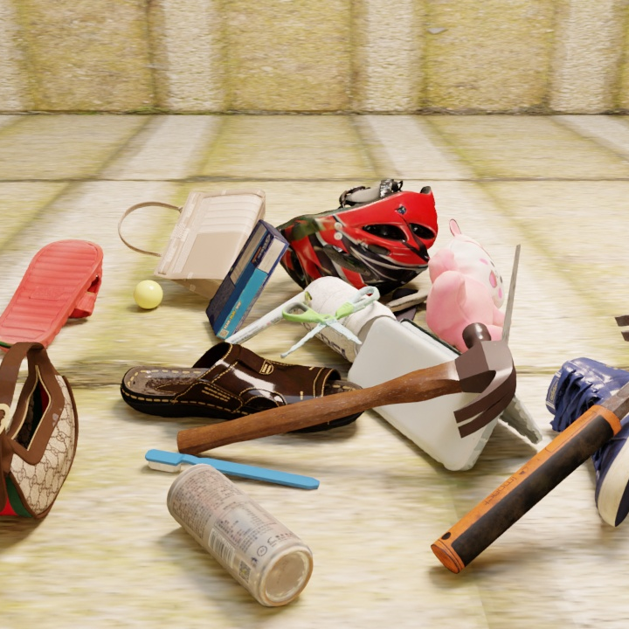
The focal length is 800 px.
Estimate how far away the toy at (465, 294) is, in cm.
104.4
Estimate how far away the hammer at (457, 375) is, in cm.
74.6
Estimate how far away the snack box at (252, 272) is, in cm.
103.2
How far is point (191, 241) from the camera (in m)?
1.133
